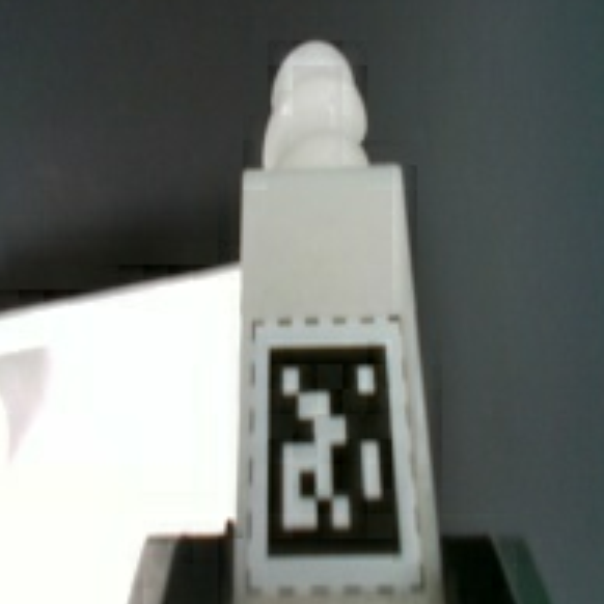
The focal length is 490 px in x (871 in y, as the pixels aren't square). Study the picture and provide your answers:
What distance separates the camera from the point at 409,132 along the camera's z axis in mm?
214

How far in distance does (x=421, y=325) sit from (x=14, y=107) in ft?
0.57

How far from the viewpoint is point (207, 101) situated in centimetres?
20.4

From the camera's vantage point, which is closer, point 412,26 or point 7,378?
point 7,378

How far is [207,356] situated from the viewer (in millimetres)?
203

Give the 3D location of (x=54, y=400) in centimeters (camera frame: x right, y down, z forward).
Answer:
(-9.8, 2.2, 19.5)

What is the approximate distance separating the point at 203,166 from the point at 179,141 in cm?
1.2

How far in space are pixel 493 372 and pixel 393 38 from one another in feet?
0.31

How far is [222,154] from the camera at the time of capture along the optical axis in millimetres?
205

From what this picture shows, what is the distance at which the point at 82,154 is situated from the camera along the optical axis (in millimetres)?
198

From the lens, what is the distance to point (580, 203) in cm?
22.5

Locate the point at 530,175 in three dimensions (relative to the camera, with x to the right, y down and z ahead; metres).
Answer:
(0.102, -0.032, 0.221)

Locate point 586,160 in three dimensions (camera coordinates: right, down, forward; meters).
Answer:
(0.129, -0.036, 0.225)

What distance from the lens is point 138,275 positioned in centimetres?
20.0

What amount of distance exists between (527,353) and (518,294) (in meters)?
0.01

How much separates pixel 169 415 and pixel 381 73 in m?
0.12

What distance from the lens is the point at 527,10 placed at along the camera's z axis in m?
0.22

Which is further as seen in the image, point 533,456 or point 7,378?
point 533,456

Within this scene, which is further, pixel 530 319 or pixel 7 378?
pixel 530 319

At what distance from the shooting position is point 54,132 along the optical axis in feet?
0.65

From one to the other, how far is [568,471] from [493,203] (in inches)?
3.00
